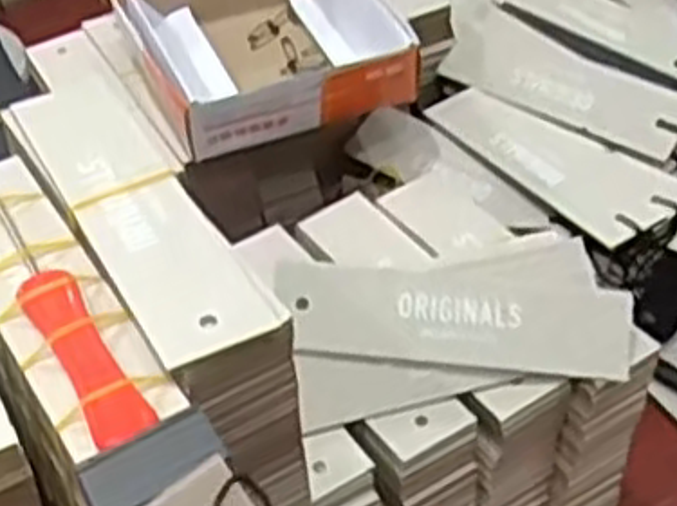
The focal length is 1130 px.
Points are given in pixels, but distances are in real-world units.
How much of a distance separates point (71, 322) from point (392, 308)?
5.39 inches

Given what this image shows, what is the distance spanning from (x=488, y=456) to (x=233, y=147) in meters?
0.176

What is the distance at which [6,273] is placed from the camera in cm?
30.6

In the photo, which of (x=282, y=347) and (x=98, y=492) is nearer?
(x=98, y=492)

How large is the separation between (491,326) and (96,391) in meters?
0.168

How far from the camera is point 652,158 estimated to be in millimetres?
519

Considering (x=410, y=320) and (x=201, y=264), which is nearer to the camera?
(x=201, y=264)

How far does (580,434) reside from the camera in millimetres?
418

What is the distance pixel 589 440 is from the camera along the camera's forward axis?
0.420 metres

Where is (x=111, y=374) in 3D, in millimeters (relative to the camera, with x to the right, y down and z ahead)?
(-57, 30, 277)

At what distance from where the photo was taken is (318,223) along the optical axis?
0.463 metres

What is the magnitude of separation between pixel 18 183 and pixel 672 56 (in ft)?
1.273

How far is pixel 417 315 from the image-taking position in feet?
1.298

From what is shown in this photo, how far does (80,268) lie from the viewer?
1.012 ft

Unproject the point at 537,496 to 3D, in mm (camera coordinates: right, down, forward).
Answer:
(78, 95, 445)

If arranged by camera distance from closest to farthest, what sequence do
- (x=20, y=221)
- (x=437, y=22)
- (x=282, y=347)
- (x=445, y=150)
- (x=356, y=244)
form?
(x=282, y=347) < (x=20, y=221) < (x=356, y=244) < (x=445, y=150) < (x=437, y=22)

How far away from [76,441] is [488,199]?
11.53 inches

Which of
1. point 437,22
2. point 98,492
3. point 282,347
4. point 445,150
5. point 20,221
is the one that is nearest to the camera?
point 98,492

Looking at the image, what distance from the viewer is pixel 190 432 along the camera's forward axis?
25.4cm

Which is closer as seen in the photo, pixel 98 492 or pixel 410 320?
pixel 98 492

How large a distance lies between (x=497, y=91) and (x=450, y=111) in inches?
1.13

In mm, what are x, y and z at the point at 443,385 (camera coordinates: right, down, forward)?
(37, 47, 396)

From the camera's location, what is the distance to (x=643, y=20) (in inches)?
24.69
